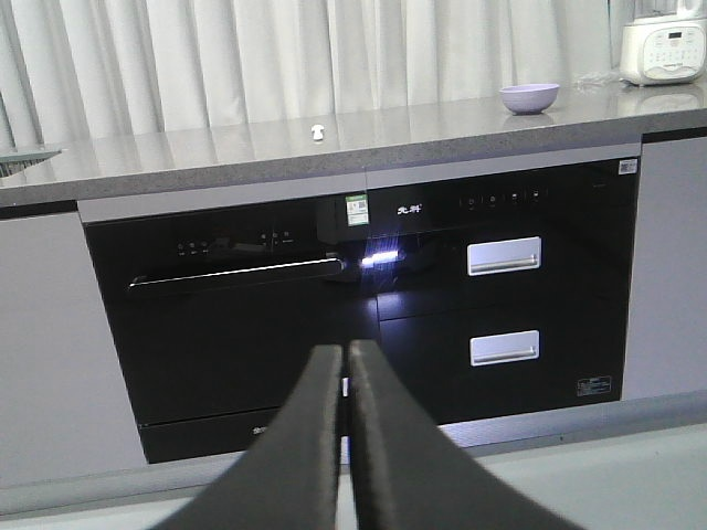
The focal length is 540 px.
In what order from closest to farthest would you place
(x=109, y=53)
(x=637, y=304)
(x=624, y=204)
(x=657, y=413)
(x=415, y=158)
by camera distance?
(x=415, y=158), (x=624, y=204), (x=637, y=304), (x=657, y=413), (x=109, y=53)

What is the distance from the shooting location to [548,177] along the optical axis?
1166 mm

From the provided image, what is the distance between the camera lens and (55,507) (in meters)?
1.351

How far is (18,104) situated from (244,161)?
3.195 feet

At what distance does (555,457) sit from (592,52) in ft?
3.920

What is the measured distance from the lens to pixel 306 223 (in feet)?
3.799

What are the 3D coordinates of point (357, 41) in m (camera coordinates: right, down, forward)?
(0.050, -0.603, 1.644)

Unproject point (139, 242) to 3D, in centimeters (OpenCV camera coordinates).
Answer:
(-41.4, -0.1, 113.4)

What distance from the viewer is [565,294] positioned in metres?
1.271

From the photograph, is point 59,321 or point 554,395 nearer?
point 59,321

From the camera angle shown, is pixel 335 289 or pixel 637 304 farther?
pixel 637 304

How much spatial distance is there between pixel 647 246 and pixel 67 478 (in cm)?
144.8

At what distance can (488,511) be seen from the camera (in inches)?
2.41

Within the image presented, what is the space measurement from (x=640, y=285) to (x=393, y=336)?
57.9 cm

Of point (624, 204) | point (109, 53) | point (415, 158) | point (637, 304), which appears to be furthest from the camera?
point (109, 53)

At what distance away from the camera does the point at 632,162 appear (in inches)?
46.07

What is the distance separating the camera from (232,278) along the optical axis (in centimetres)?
115.6

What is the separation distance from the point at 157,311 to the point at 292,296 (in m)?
0.289

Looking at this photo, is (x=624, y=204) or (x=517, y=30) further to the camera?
(x=517, y=30)

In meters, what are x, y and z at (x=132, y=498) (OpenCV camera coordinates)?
(-0.513, 0.629, 1.362)

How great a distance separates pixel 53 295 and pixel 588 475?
4.172ft

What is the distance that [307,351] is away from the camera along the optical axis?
1.256 m

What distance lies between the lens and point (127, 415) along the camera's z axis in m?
1.264
